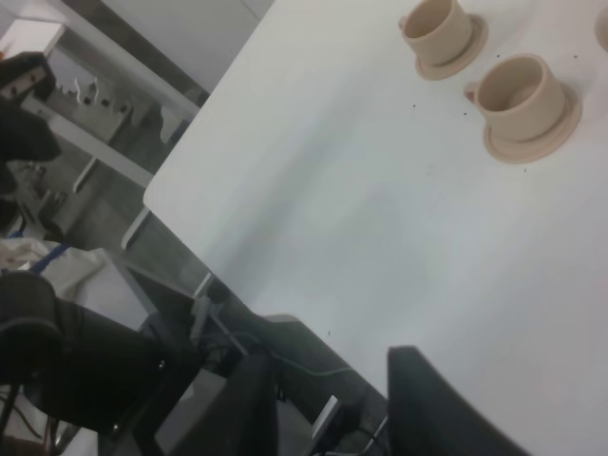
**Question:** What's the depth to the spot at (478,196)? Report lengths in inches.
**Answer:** 17.5 in

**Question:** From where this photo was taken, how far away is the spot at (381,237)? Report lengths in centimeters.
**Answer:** 49.2 cm

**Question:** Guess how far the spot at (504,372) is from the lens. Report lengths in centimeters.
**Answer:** 36.2 cm

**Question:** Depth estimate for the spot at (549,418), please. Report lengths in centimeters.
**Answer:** 33.2 cm

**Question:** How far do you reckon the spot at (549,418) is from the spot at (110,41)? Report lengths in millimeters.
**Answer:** 2292 mm

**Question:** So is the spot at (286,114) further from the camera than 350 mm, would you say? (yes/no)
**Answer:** Yes

